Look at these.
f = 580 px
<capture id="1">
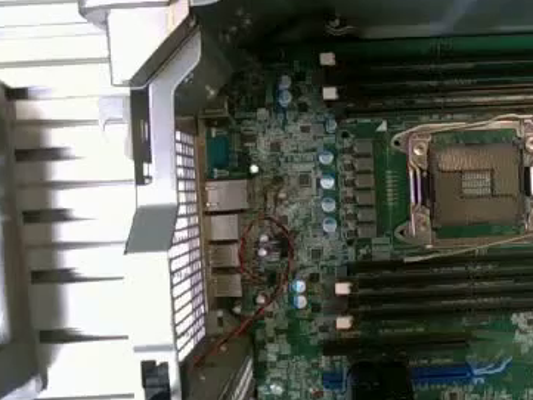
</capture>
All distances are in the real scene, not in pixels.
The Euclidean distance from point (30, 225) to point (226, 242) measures 5.5 in.
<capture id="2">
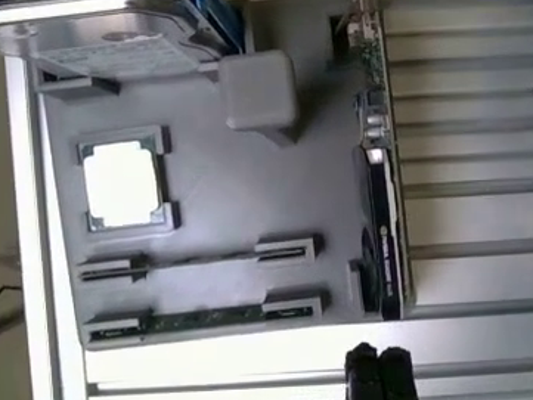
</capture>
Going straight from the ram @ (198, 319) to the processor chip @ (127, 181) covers 3.7 in.
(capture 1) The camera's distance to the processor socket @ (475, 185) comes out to 13.5 in.
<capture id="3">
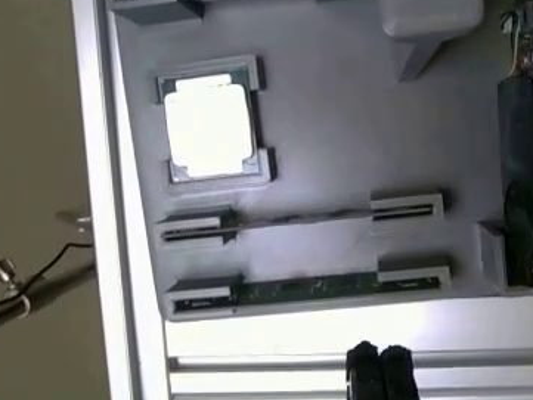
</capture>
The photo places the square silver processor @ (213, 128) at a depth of 11.7 in.
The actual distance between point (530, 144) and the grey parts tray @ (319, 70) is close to 4.6 in.
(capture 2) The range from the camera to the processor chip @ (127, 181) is 14.3 in.
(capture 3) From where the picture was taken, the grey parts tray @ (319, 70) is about 11.7 in away.
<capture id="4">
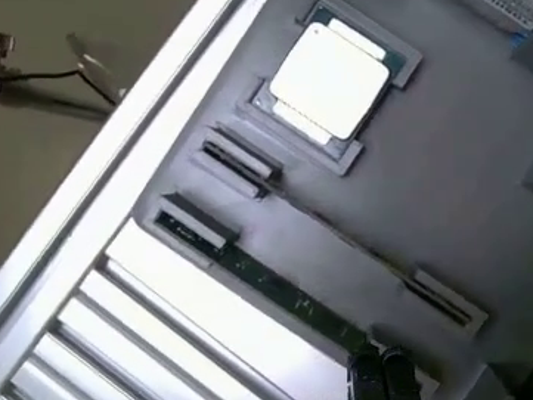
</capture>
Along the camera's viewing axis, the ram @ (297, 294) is 10.3 in out.
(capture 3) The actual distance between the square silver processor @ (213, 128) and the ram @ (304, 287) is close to 3.7 in.
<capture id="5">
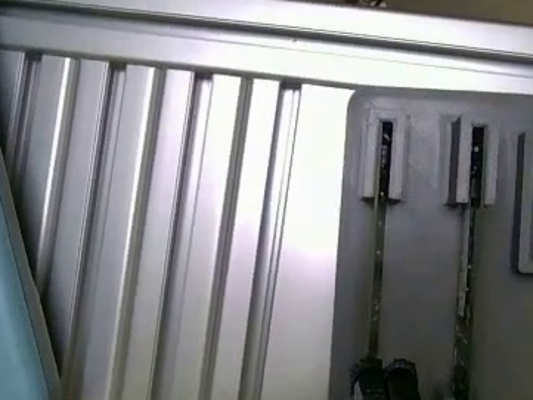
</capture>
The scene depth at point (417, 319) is 9.3 in.
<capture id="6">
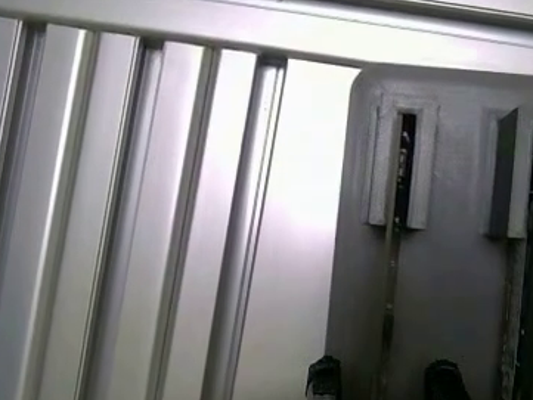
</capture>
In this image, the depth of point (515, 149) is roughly 5.7 in.
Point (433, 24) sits 7.2 in from the camera.
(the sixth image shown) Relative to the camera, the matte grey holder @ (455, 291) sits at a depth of 6.5 in.
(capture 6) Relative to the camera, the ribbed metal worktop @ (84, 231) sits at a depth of 7.6 in.
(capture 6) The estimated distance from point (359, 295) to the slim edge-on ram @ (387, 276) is 0.5 in.
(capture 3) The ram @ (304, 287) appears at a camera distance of 11.9 in.
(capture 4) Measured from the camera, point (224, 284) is 10.8 in away.
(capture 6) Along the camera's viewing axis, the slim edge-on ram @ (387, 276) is 6.4 in out.
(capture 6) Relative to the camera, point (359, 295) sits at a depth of 6.7 in.
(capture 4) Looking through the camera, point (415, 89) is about 10.2 in away.
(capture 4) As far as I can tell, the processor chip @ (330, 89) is 9.9 in from the camera.
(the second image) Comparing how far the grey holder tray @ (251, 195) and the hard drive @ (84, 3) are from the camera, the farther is the grey holder tray.
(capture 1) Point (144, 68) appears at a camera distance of 8.6 in.
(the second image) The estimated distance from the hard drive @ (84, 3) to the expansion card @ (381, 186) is 6.1 in.
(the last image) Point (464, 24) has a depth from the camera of 7.1 in.
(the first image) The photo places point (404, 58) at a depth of 13.7 in.
